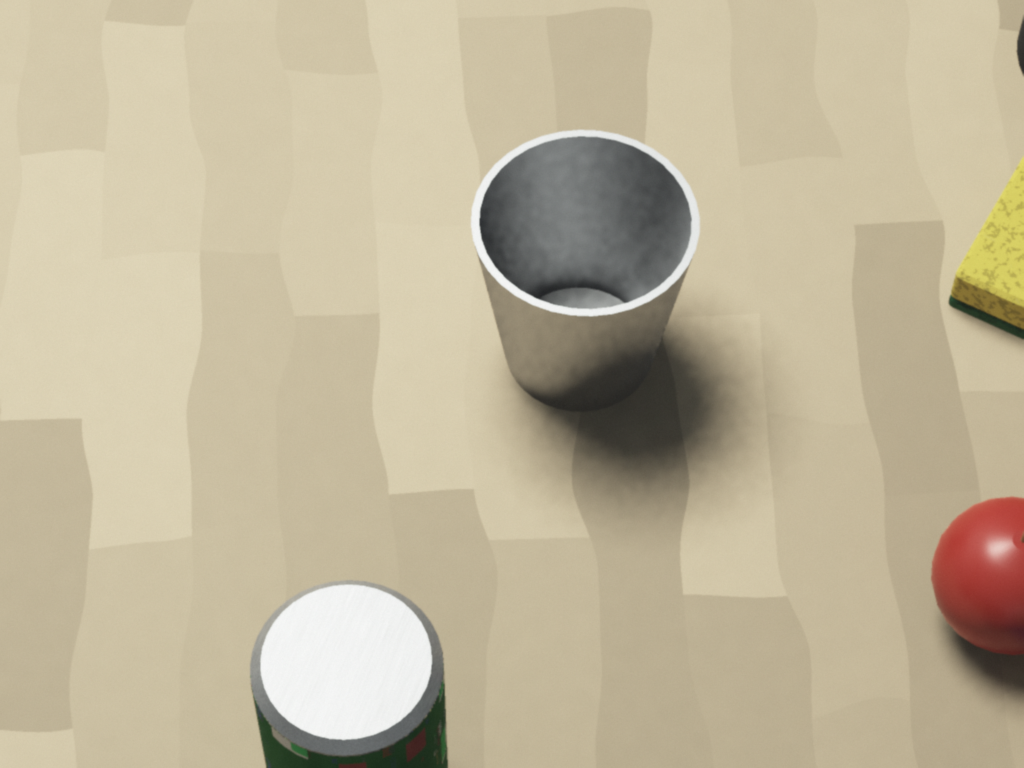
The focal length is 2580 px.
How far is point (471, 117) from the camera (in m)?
1.16
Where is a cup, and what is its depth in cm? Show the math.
Pixel: (583, 254)
Opposite edges: (522, 388), (618, 135)
Size in pixels = √((618 - 522)² + (388 - 135)²) = 271 px
Real size ≈ 11.4 cm
Distance from the camera = focal length · real size / size in pixels = 2580 · 11.4 / 271 = 108.5 cm
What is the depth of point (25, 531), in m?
1.04
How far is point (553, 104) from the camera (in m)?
1.16
